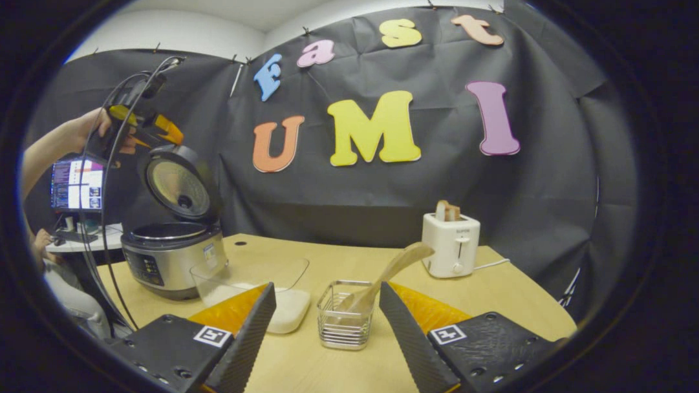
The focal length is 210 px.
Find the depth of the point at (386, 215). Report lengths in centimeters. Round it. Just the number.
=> 75
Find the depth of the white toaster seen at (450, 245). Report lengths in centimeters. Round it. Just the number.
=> 47
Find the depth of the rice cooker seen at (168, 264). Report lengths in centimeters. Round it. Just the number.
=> 29
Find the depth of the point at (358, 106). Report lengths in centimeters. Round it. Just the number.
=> 79
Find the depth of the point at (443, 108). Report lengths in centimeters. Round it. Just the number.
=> 64
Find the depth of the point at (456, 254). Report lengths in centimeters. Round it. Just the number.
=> 46
